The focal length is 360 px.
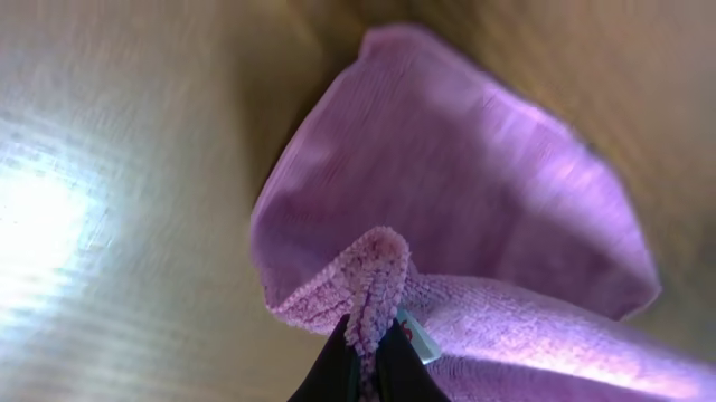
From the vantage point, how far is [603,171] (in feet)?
0.79

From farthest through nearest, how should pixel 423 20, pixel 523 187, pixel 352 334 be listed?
pixel 523 187, pixel 423 20, pixel 352 334

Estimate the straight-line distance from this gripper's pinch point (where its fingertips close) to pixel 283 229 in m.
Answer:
0.08

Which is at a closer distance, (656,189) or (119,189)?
(119,189)

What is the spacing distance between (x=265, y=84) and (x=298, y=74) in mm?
14

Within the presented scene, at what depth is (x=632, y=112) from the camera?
0.776 ft

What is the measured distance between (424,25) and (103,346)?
0.19 metres

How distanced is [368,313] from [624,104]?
9.54 inches

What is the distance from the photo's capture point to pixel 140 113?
5.06 inches

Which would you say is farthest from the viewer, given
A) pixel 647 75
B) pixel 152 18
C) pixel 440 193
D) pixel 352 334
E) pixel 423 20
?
pixel 647 75

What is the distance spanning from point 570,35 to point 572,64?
16mm

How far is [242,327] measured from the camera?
0.556ft

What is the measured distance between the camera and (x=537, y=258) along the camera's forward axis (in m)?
0.24

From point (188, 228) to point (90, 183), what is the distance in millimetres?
37

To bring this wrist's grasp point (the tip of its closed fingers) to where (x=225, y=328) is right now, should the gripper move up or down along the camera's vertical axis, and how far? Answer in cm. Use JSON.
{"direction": "down", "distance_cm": 2.5}

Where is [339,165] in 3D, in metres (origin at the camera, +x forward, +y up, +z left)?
(0.164, 0.016, 0.009)

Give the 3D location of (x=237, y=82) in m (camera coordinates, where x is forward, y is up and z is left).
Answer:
(0.138, 0.046, 0.047)

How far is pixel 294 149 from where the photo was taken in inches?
6.07

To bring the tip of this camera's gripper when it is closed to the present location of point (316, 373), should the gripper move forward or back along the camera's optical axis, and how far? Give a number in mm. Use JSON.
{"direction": "back", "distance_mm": 32}

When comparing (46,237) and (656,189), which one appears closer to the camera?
(46,237)

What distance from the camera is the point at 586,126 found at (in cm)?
22.3

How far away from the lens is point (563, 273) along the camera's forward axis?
25.2 centimetres

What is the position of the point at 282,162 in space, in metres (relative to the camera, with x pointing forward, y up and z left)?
(0.154, 0.017, 0.033)

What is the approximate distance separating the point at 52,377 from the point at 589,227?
0.30 m

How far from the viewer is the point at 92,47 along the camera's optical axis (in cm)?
11.8

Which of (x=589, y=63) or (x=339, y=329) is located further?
(x=589, y=63)

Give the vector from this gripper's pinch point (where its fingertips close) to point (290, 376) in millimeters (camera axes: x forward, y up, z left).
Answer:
(94, -58, 36)
